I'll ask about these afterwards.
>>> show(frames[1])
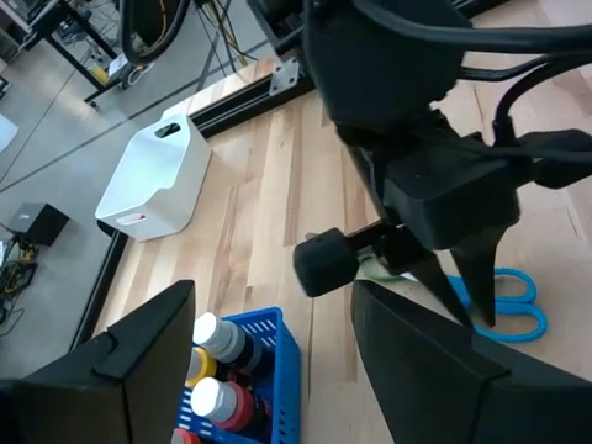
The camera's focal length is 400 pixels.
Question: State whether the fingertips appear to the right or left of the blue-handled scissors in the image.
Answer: left

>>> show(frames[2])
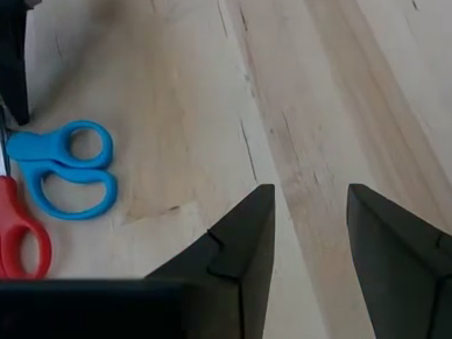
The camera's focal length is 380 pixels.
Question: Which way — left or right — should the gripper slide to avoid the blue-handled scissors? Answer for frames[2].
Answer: right

